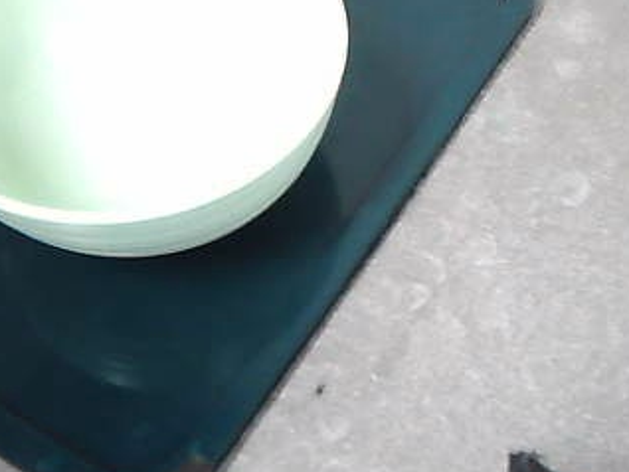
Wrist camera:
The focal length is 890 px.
I need the actual distance from the point at column 46, row 4 to the point at column 89, row 378, not the on-screen one.
a) 127 millimetres b) 220 millimetres
Answer: a
Depth check: is the point at column 598, row 392 in front of the point at column 434, row 93 from the camera's point of view?
a) Yes b) No
Answer: a
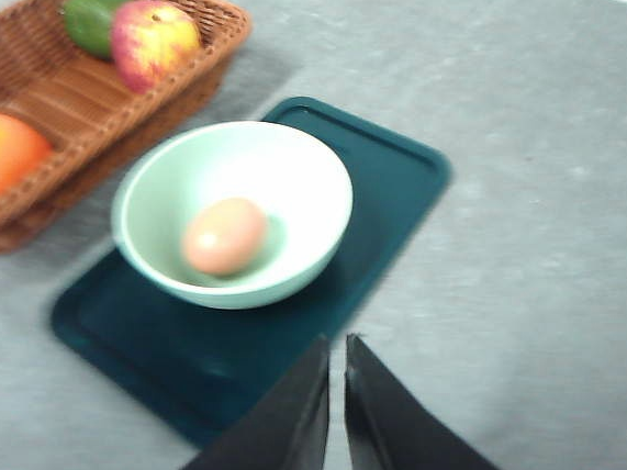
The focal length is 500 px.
I need the actual distance from the point at column 400, row 441 to the point at column 449, row 60, not the on-screen one.
a) 460 millimetres b) 233 millimetres c) 118 millimetres d) 60 millimetres
Answer: a
Depth check: is the point at column 559, row 11 in front of the point at column 202, row 424 from the camera's point of view?
a) Yes b) No
Answer: b
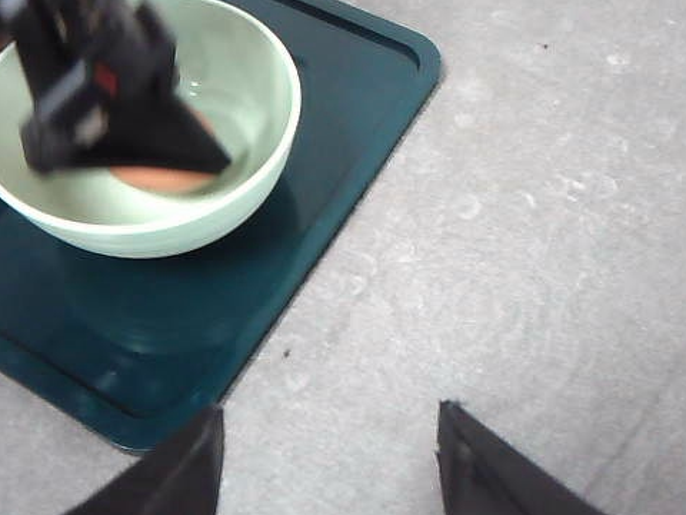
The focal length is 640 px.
I need the actual distance from the point at column 632, row 43 to the point at column 476, row 346, not the on-screen one.
a) 110 millimetres b) 222 millimetres c) 54 millimetres d) 27 millimetres
Answer: b
Depth check: is the point at column 548, row 351 in front of the point at column 556, row 495 from the camera's point of view?
a) No b) Yes
Answer: a
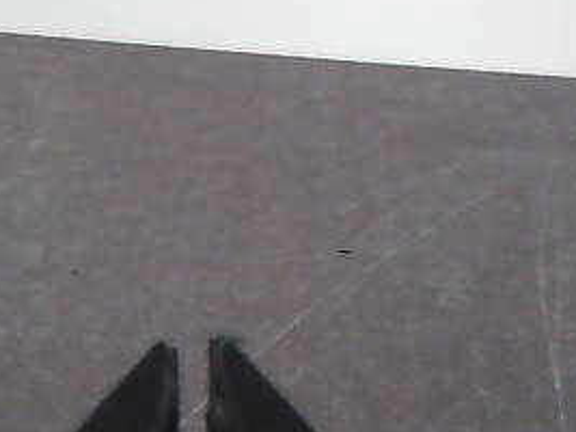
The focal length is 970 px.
I need the actual distance from the point at column 352, row 42 to the point at column 288, row 16, not the on-screen one.
a) 79 millimetres b) 53 millimetres
Answer: b
Depth check: is the point at column 288, row 16 in front of the point at column 499, row 251 from the camera's point of view?
a) Yes b) No
Answer: b
